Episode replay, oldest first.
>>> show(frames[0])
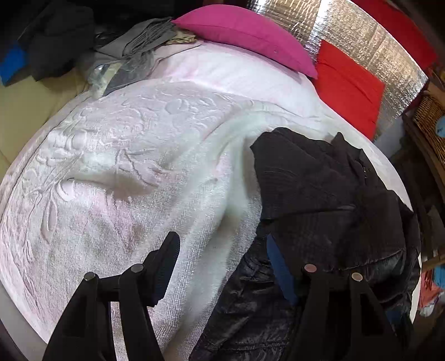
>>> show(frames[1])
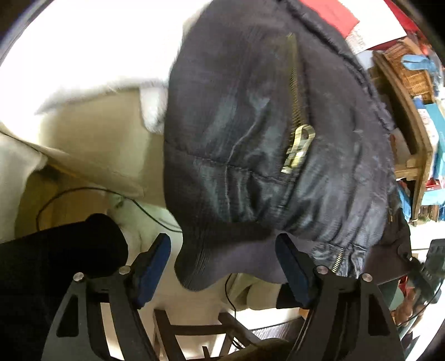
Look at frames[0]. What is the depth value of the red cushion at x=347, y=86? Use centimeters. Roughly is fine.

47 centimeters.

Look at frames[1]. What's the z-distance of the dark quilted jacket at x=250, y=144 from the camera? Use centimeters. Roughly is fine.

9 centimeters.

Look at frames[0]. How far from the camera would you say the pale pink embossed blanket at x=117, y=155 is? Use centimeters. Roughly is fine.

20 centimeters.

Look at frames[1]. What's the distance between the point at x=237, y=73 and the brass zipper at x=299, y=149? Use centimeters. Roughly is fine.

6 centimeters.

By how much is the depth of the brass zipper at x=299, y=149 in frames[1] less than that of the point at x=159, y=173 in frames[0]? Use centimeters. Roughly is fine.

8 centimeters.

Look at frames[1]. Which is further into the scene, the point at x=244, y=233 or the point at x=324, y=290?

The point at x=244, y=233.

